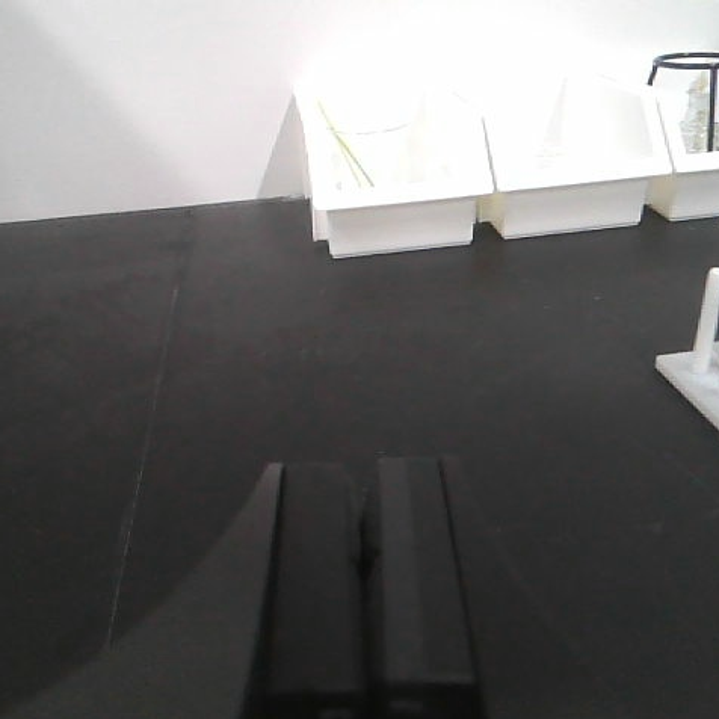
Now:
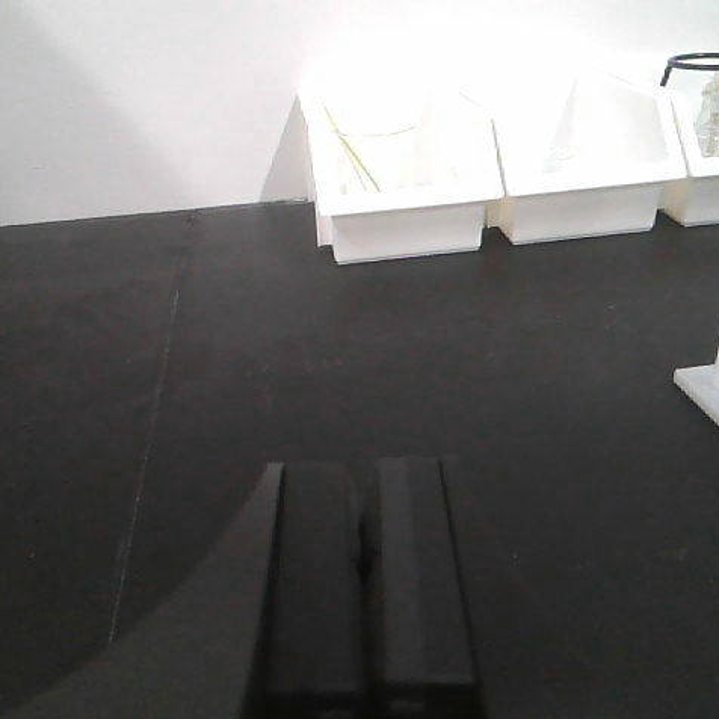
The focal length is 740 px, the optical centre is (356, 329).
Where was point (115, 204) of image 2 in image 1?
[114, 201]
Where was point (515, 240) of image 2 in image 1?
[506, 235]
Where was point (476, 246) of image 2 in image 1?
[468, 241]
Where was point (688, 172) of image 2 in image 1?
[672, 168]
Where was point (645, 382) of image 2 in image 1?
[628, 369]
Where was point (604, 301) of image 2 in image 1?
[591, 292]
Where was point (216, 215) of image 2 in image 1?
[214, 211]
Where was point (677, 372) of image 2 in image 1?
[658, 358]
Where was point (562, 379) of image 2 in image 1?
[549, 367]
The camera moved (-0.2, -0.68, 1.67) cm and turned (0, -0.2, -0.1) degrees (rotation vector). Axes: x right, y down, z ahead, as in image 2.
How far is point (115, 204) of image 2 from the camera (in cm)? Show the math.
Match in image 1: (114, 201)
Lens distortion: small
Corrected for the turn = (114, 201) rotated by (0, 0.2, 0.1) degrees = (117, 201)
Disparity in y = 201 - 204 = -3 px, too small to triangulate
Estimated depth ≈ 81.4 cm
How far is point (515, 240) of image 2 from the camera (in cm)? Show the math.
Match in image 1: (506, 235)
Lens distortion: small
Corrected for the turn = (506, 235) rotated by (0, 0.2, 0.1) degrees = (509, 235)
Disparity in x = 509 - 515 = -6 px, too small to triangulate
Estimated depth ≈ 65.8 cm
